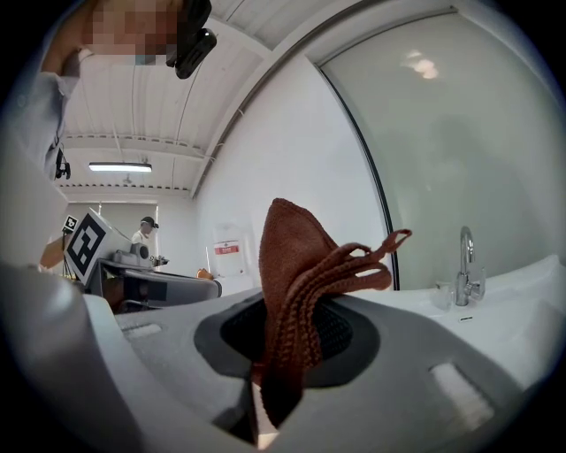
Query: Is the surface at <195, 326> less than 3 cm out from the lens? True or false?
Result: False
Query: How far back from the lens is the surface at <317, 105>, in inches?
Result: Close to 27.4 in.
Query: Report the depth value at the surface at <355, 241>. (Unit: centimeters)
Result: 55.5 cm from the camera.
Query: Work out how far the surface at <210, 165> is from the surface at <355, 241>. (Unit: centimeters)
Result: ~298.3 cm
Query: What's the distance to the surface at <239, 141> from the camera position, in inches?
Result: Maybe 58.6 in.
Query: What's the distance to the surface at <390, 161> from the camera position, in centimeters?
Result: Approximately 56.2 cm.
